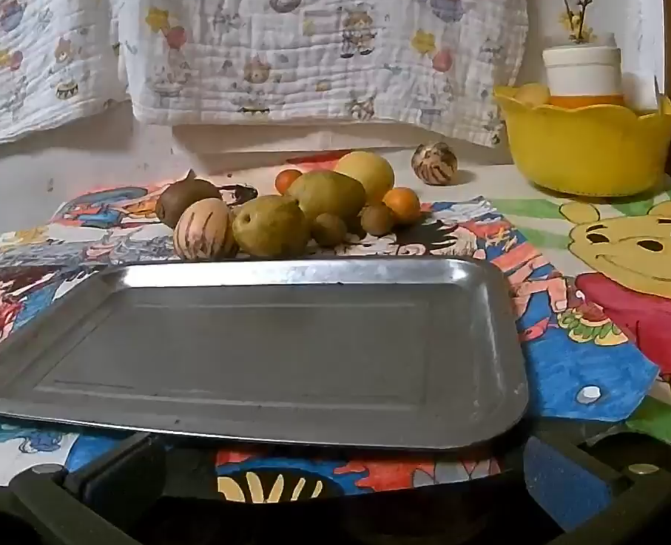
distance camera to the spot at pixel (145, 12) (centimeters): 54.5
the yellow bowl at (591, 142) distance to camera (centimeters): 46.4
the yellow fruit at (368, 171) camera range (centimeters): 53.2
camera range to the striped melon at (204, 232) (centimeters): 40.9
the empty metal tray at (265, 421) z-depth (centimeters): 22.7
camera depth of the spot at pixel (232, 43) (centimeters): 59.4
